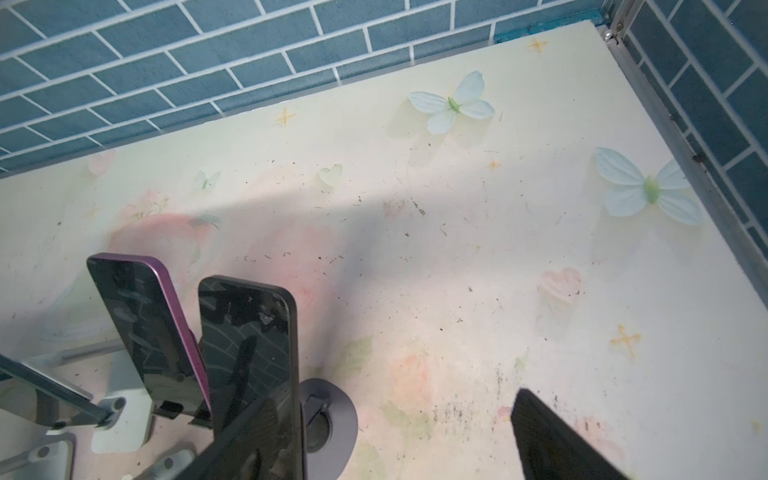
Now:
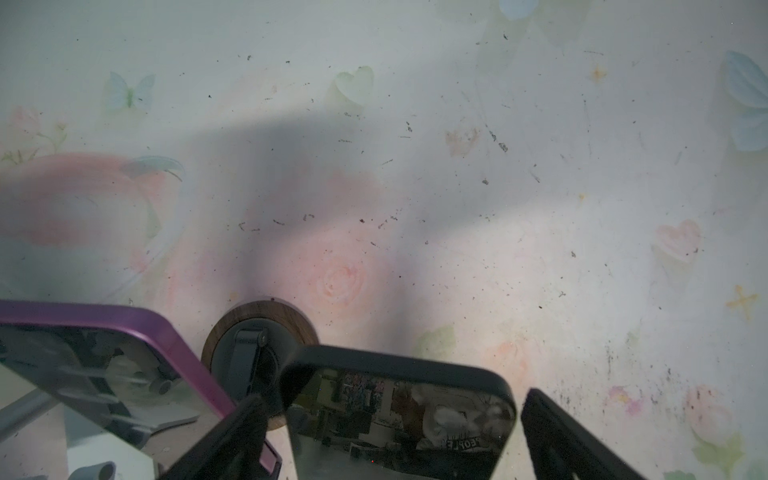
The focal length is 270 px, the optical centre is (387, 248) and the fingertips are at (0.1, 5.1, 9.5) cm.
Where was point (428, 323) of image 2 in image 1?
[353, 334]
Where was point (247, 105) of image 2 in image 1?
[266, 187]
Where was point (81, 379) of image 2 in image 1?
[125, 300]
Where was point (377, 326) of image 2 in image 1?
[317, 333]
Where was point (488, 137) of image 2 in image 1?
[412, 205]
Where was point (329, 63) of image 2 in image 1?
[317, 162]
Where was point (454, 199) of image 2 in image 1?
[384, 245]
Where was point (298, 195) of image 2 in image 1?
[283, 240]
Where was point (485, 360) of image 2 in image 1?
[393, 369]
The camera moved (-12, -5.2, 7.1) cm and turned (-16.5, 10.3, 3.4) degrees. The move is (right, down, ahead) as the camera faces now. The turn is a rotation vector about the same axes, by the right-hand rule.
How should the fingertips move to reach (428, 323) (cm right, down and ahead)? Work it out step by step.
In image 1: (353, 334)
Lens distortion: small
Corrected for the turn = (353, 334) rotated by (16.5, -10.3, -3.4) degrees = (308, 258)
Disparity in x = 308 − 428 = -120 px
Pixels from centre = 308 − 387 = -79 px
Depth = (focal length × move right − pixels from centre × move ahead) ÷ disparity = (270 × (-12) − (-79) × 7.1) ÷ (-120) = (-3240 − (-560.9)) ÷ (-120) = -2679.1 ÷ (-120) = 22.3 cm
Right of the camera ≈ 3.4 cm
Down from the camera ≈ 5.7 cm
From the fingertips = (right, down, depth) − fingertips = (3.4, 5.7, 22.3) − (0.1, 5.1, 9.5) = (3.3, 0.6, 12.8) cm
Between the fingers? no
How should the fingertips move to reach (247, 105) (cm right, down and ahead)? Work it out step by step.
In image 1: (266, 187)
Lens distortion: small
Corrected for the turn = (266, 187) rotated by (16.5, -10.3, -3.4) degrees = (174, 95)
Disparity in x = 174 − 247 = -73 px
Pixels from centre = 174 − 387 = -213 px
Depth = (focal length × move right − pixels from centre × move ahead) ÷ disparity = (270 × (-12) − (-213) × 7.1) ÷ (-73) = (-3240 − (-1512.3)) ÷ (-73) = -1727.7 ÷ (-73) = 23.7 cm
Right of the camera ≈ -12.3 cm
Down from the camera ≈ -11.8 cm
From the fingertips = (right, down, depth) − fingertips = (-12.3, -11.8, 23.7) − (0.1, 5.1, 9.5) = (-12.4, -16.9, 14.2) cm
Between the fingers? no
